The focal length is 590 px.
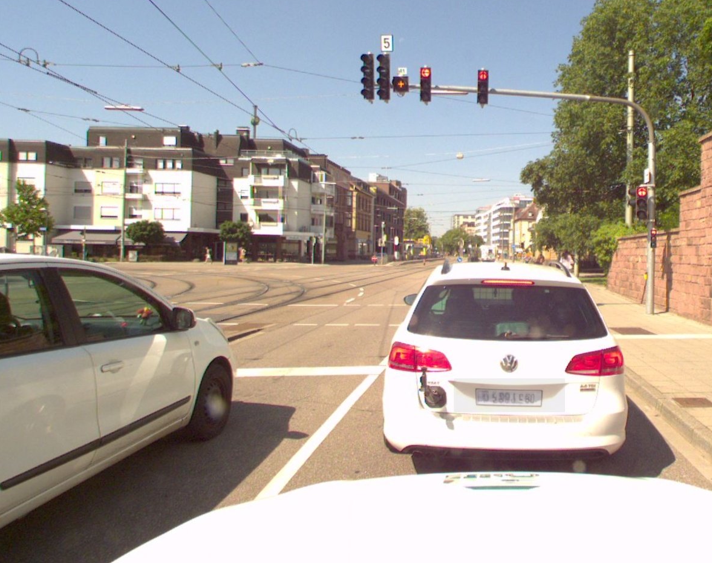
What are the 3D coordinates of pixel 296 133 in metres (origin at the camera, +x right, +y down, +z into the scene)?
(-1.79, -5.00, 20.66)

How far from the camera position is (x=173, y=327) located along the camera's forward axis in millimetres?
4746

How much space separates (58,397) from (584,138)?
71.3 feet

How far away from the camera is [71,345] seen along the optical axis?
3706mm

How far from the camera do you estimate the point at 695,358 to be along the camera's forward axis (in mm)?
7240

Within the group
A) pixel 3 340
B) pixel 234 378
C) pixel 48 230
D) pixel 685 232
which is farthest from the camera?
pixel 48 230

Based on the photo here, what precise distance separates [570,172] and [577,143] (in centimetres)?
179

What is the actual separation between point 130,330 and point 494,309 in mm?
2395

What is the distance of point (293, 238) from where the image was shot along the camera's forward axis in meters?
73.4

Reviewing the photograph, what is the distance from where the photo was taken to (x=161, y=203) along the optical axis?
71.1 m

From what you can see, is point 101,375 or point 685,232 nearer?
point 101,375

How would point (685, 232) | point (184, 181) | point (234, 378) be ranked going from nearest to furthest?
point (234, 378), point (685, 232), point (184, 181)

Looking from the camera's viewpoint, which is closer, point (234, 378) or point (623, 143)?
point (234, 378)

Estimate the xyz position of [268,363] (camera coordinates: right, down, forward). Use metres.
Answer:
(-1.08, 1.09, 8.59)

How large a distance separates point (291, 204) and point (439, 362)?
71.3m

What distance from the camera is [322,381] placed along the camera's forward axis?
7.24 metres

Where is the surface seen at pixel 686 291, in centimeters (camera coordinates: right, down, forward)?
(764, 26, 1229)

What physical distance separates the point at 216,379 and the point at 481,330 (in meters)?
2.60

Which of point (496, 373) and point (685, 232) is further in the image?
point (685, 232)

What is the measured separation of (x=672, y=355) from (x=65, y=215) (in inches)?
2969

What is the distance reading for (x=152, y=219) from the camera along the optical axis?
234ft

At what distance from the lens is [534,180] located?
1030 inches

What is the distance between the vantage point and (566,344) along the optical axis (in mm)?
3571
